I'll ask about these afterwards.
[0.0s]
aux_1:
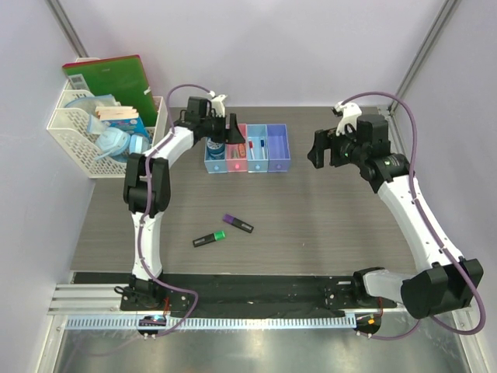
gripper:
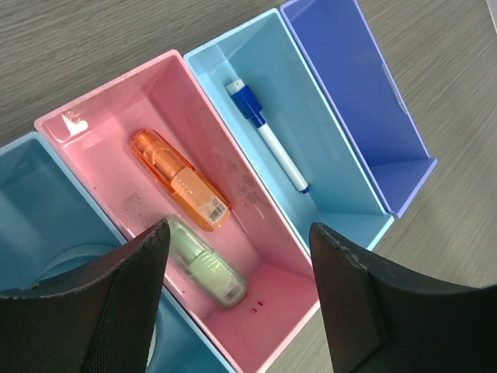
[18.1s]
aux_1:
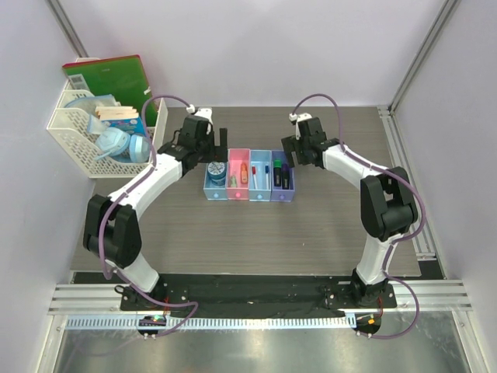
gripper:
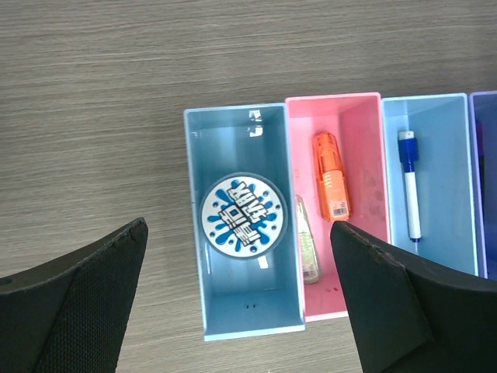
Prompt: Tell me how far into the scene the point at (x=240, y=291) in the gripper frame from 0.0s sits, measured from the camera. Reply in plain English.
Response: The camera is 8.9 inches from the point at (x=240, y=291) in the gripper frame from 0.0s.

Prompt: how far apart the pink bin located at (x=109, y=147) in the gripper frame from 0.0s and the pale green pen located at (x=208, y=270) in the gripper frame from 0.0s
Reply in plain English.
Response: 4.2 inches

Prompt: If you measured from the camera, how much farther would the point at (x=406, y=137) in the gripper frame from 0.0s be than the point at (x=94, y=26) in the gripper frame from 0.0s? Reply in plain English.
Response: The gap is 2.2 inches.

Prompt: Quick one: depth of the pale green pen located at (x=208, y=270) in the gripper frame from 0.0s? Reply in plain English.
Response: Its depth is about 8.5 inches.

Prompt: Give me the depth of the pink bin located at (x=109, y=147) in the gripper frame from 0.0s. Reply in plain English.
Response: The depth is 7.9 inches.

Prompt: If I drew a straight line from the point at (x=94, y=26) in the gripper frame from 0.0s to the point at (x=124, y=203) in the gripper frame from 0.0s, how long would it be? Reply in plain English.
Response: Best guess: 4.7 inches.

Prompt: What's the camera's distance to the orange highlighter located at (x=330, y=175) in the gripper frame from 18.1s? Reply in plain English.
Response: 11.3 inches from the camera.

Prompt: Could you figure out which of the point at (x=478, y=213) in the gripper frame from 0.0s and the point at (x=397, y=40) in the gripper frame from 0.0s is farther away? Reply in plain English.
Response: The point at (x=478, y=213) in the gripper frame from 0.0s, it's more distant.

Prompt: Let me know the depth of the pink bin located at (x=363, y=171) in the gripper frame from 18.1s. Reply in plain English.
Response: The camera is 10.4 inches from the pink bin located at (x=363, y=171) in the gripper frame from 18.1s.

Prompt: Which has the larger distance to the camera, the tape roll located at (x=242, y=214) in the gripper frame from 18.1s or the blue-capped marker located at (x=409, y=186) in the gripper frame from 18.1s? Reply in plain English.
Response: That would be the blue-capped marker.

